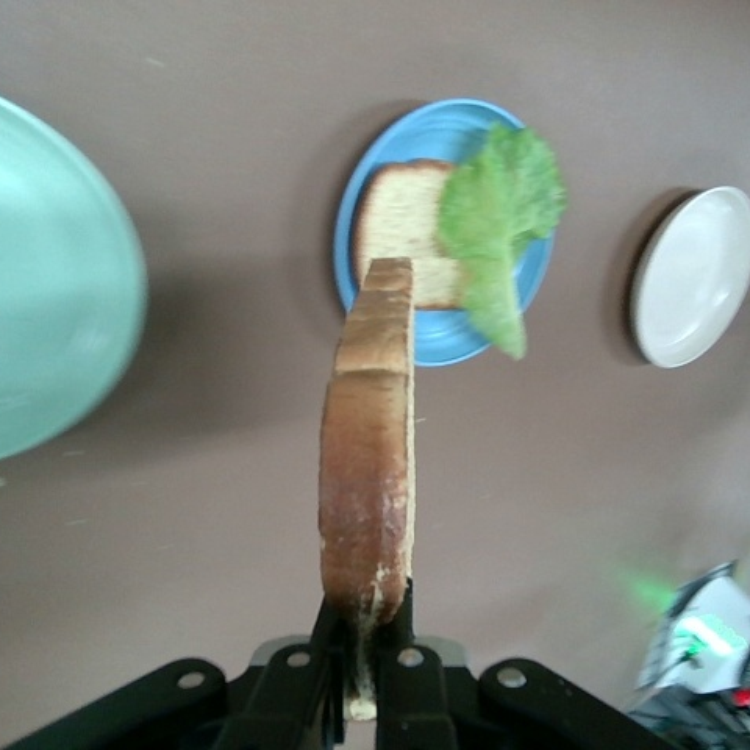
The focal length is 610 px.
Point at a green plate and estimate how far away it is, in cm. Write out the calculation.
Location: (24, 285)
Endpoints: (24, 111), (24, 449)
Apparent span = 449 - 111 = 338 px
Actual span ~ 18.2 cm
Depth = focal length * actual span / apparent span = 610 * 18.2 / 338 = 32.8 cm
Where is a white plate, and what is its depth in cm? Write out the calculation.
Location: (699, 261)
Endpoints: (651, 360), (736, 189)
Apparent span = sqrt((736 - 651)**2 + (360 - 189)**2) = 191 px
Actual span ~ 20.0 cm
Depth = focal length * actual span / apparent span = 610 * 20.0 / 191 = 63.9 cm
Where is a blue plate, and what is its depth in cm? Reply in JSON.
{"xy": [449, 128], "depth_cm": 43.6}
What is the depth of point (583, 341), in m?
0.623
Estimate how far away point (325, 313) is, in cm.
44.7
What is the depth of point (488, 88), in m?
0.451
